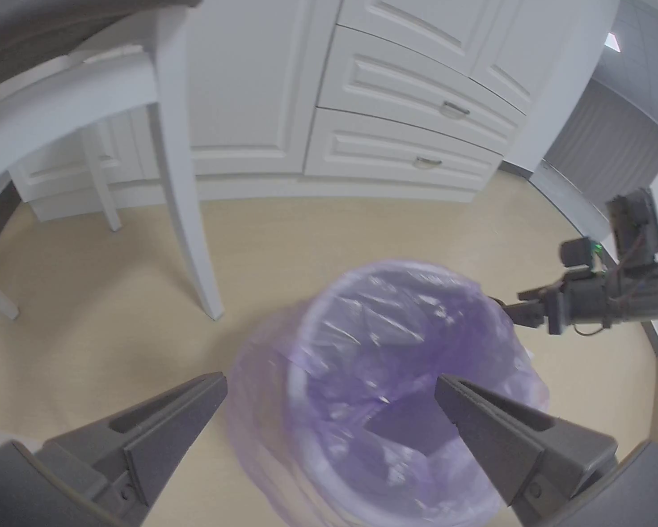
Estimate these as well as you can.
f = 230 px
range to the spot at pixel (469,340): 232 millimeters.
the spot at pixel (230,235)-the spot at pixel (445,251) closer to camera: The spot at pixel (230,235).
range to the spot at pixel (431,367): 259 millimeters.
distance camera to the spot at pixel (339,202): 696 millimeters.
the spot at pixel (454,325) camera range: 246 millimeters.
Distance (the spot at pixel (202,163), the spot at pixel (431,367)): 603 millimeters.
